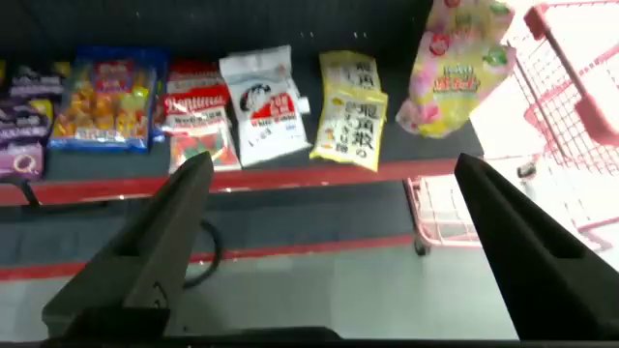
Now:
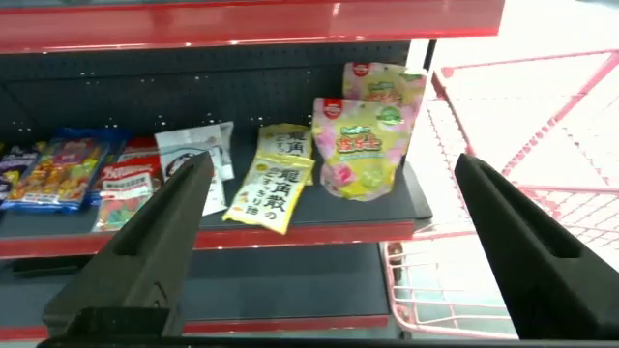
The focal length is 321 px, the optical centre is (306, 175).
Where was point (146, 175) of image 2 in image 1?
[221, 109]
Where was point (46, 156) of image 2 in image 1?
[81, 82]
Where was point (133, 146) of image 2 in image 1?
[180, 71]
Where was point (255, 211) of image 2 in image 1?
[345, 148]
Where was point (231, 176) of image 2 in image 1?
[308, 110]
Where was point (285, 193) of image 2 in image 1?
[369, 130]
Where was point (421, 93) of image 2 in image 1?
[504, 29]
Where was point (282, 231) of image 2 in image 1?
[375, 169]
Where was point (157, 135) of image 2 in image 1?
[220, 61]
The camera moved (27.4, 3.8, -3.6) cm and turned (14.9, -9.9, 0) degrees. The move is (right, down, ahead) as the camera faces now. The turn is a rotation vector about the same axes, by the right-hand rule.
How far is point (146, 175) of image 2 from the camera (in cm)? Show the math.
Same point in image 1: (221, 109)
Lens distortion: small
Corrected for the turn = (221, 109) rotated by (-14.9, 9.9, 0) degrees = (280, 194)
Parallax in x = 280 - 146 = 134 px
Pixels from centre = 280 - 306 = -26 px
Depth = (focal length · move right - pixels from centre · move ahead) / parallax = (321 · 27.4 - (-26) · (-3.6)) / 134 = (8795.4 - 93.6) / 134 = 8701.8 / 134 = 64.9 cm
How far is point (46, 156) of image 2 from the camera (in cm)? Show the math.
Same point in image 1: (81, 82)
Lens distortion: small
Corrected for the turn = (81, 82) rotated by (-14.9, 9.9, 0) degrees = (162, 173)
Parallax in x = 162 - 46 = 116 px
Pixels from centre = 162 - 306 = -144 px
Depth = (focal length · move right - pixels from centre · move ahead) / parallax = (321 · 27.4 - (-144) · (-3.6)) / 116 = (8795.4 - 518.4) / 116 = 8277 / 116 = 71.4 cm
